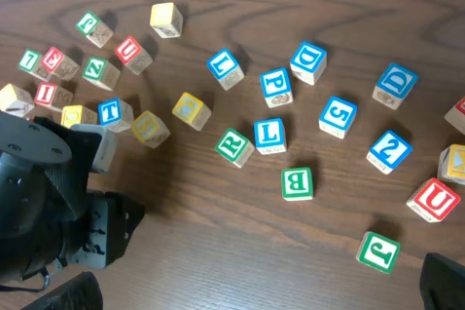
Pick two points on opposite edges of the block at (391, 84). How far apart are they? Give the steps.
True size ~ 3.0 cm
Edge pixels: (381, 77), (406, 94)
Size in the image = sqrt((406 - 381)**2 + (94 - 77)**2) = 30 px
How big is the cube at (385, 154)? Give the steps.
True size ~ 3.7 cm
Edge pixels: (375, 167), (401, 137)
Size in the image = sqrt((401 - 375)**2 + (167 - 137)**2) = 40 px
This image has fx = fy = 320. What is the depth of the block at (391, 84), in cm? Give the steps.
Distance from the camera = focal length * true size / size in the image = 320 * 3.0 / 30 = 32.0 cm
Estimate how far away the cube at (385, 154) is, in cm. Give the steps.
Distance from the camera = focal length * true size / size in the image = 320 * 3.7 / 40 = 29.6 cm
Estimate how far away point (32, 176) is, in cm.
18.9
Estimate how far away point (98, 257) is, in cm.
28.4
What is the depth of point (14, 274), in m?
0.22
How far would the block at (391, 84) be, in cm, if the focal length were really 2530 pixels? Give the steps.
Distance from the camera = focal length * true size / size in the image = 2530 * 3.0 / 30 = 253.0 cm
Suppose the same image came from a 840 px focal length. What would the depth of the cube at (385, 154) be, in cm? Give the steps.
Distance from the camera = focal length * true size / size in the image = 840 * 3.7 / 40 = 77.7 cm
